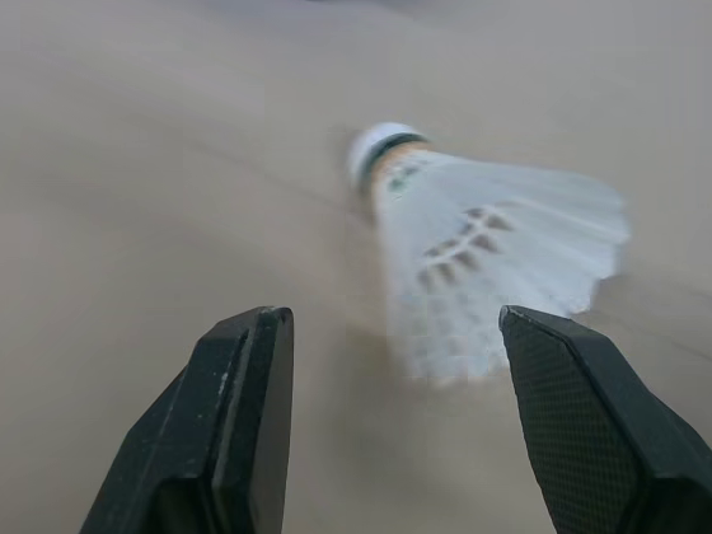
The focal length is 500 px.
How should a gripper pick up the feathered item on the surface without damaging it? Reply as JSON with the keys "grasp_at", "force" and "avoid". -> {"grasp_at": "the firm rounded base", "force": "gentle", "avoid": "crushing or bending the feathers"}
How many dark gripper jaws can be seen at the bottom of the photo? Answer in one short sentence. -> There are two dark gripper jaws.
Along the viewing direction, how far away is the spot at pixel 220,346? -> 7 cm
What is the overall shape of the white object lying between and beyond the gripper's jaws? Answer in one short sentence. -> It is cone-shaped, flaring out from a rounded tip.
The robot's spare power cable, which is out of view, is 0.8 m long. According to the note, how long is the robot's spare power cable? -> 0.8 m
Compute the depth of the spot at pixel 495,205 in camera coordinates. -> 18 cm
Distance of the white shuttlecock at 486,243 relative to the spot at pixel 220,346? -> 13 cm
